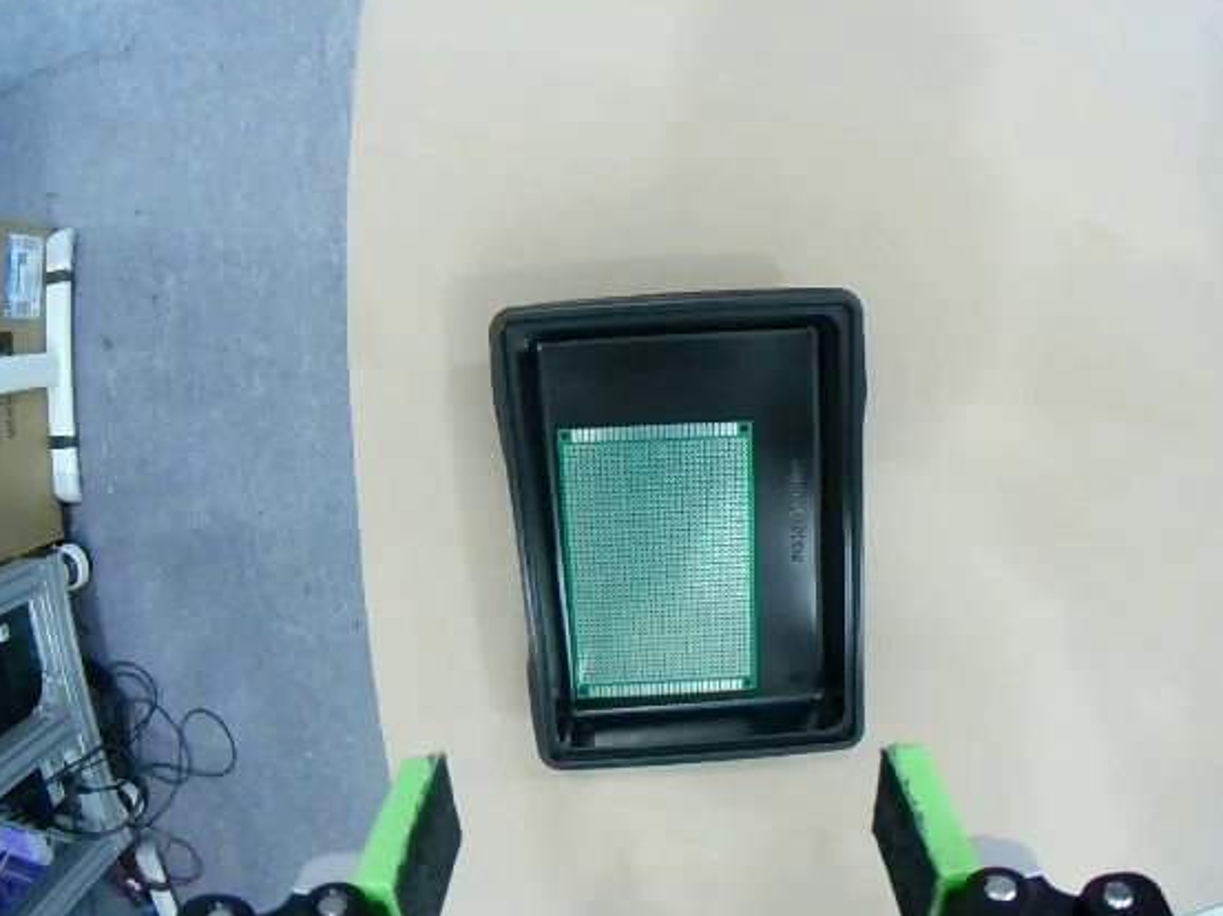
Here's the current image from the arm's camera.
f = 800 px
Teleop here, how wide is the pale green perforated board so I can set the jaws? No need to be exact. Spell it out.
seventy-nine millimetres

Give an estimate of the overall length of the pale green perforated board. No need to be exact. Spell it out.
one hundred seventeen millimetres

